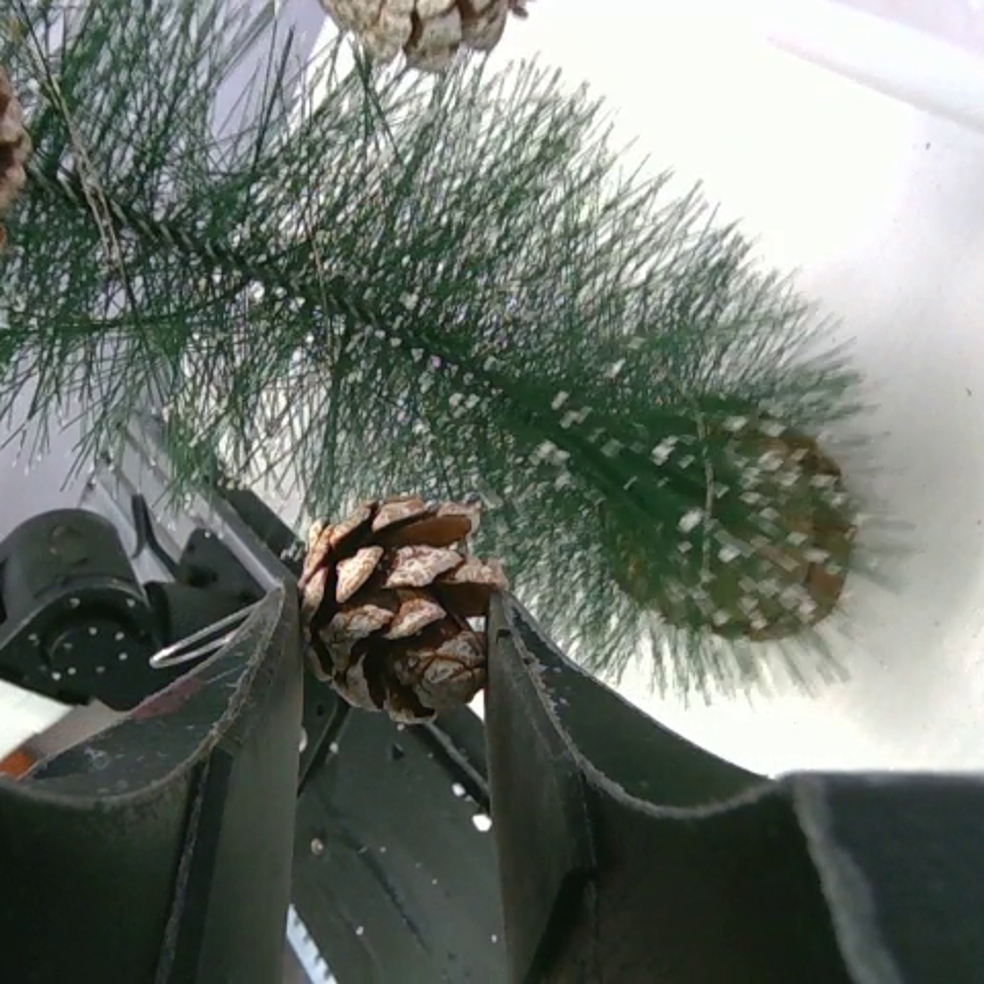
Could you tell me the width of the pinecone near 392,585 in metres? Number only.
0.030

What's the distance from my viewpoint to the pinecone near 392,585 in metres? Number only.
0.138

